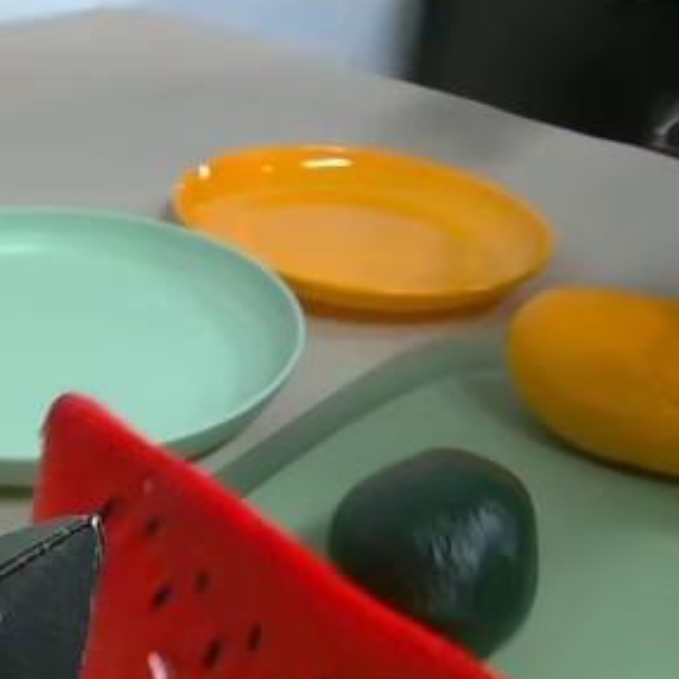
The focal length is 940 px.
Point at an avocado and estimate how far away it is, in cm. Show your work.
Pixel: (435, 532)
Edge pixels: (356, 484), (535, 588)
Apparent size = sqrt((535 - 356)^2 + (588 - 484)^2) = 207 px
True size ≈ 5.3 cm
Depth = focal length * true size / apparent size = 940 * 5.3 / 207 = 24.1 cm
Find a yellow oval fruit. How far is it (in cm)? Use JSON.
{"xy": [639, 378], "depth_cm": 30.7}
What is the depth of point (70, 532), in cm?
9.4
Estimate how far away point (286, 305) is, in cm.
36.9
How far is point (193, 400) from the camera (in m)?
0.341
